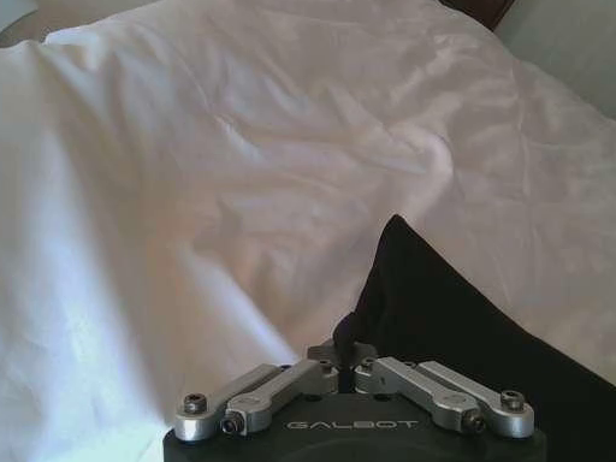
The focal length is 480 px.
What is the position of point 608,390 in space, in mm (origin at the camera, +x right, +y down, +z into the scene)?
(240, 128, 371)

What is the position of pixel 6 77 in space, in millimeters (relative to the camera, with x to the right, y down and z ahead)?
(-166, -85, 264)

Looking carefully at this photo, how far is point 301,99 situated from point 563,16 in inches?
131.20

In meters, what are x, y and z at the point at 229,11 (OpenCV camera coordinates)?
(-0.079, -0.220, 0.480)

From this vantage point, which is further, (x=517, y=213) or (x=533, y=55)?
(x=533, y=55)

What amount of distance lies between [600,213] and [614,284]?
0.629 ft

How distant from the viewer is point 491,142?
0.671m

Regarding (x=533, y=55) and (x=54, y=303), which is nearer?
(x=54, y=303)

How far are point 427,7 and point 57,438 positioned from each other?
4.492 feet

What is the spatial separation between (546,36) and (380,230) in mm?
3415

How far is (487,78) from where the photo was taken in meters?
0.961

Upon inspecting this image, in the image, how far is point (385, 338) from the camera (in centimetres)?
31.1

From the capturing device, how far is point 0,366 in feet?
0.601

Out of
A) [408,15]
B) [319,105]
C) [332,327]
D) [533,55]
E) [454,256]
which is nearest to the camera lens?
[332,327]

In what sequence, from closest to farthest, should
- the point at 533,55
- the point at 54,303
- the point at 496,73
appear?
the point at 54,303
the point at 496,73
the point at 533,55

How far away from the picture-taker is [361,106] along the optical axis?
1.802 feet

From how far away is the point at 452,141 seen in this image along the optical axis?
22.91 inches

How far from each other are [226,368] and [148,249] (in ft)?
0.285

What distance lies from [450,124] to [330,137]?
23.1 centimetres

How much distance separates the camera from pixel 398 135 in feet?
1.775

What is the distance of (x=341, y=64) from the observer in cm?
62.3

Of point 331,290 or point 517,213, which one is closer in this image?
point 331,290

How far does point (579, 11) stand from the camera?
3035 mm
